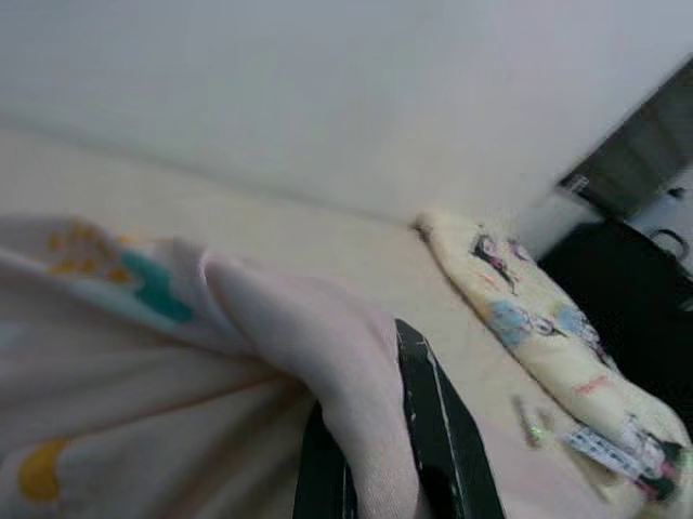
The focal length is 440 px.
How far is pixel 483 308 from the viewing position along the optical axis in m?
1.21

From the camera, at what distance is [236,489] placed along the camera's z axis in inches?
3.47

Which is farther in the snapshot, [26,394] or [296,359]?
[26,394]

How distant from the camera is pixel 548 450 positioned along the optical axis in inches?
38.78

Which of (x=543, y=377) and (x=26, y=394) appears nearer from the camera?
(x=26, y=394)

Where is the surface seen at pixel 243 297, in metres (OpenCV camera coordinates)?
(-0.022, 0.008, 0.092)

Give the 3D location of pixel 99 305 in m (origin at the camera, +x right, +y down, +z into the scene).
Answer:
(-0.067, 0.013, 0.117)

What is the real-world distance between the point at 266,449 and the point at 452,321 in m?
1.06

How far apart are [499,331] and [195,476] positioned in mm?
1208

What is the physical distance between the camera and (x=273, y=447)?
9.0 centimetres

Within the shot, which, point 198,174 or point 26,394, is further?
point 198,174

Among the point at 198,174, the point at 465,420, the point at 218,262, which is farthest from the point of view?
the point at 198,174

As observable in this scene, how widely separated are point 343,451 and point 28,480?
0.266 feet

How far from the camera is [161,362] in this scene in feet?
0.35

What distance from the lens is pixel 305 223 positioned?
97.4cm

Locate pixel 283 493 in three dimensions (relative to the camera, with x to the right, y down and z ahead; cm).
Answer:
(-1.3, 4.6, 8.5)

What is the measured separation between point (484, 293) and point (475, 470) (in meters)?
1.20

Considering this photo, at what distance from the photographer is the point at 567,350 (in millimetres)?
1183

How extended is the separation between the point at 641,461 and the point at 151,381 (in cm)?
135.9

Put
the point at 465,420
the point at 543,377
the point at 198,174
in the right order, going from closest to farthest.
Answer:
1. the point at 465,420
2. the point at 198,174
3. the point at 543,377

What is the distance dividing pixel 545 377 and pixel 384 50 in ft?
3.01

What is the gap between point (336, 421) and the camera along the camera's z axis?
2.70 inches

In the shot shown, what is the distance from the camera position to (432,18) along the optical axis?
0.84 meters
